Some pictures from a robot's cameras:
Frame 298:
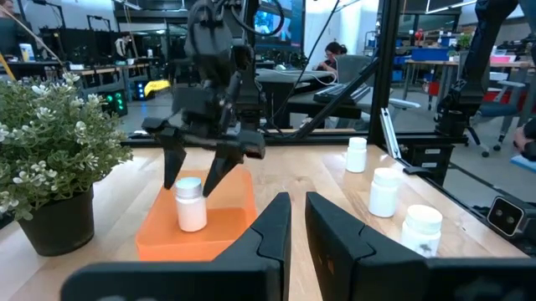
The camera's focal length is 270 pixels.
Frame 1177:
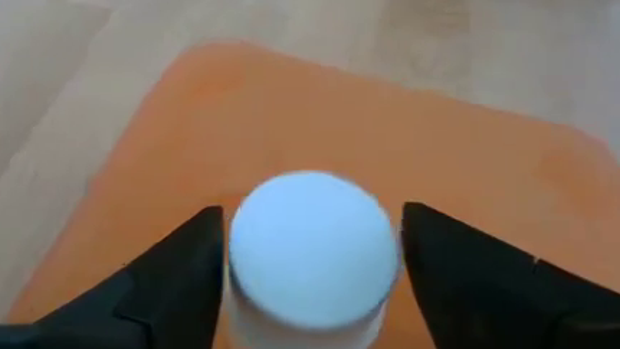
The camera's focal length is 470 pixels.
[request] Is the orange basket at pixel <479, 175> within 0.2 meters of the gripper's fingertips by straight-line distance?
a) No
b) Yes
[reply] b) Yes
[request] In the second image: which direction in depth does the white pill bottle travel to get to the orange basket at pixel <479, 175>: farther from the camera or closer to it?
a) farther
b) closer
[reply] a) farther
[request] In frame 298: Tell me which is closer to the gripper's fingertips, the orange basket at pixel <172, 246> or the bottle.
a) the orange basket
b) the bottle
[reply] a) the orange basket
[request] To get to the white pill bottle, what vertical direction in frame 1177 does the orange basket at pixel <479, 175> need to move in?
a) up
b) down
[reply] b) down
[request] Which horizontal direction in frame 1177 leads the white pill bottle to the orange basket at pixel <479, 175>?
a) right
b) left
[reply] a) right
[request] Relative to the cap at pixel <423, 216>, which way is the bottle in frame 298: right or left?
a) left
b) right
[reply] a) left
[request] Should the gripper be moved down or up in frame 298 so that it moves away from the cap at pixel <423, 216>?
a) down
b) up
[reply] b) up
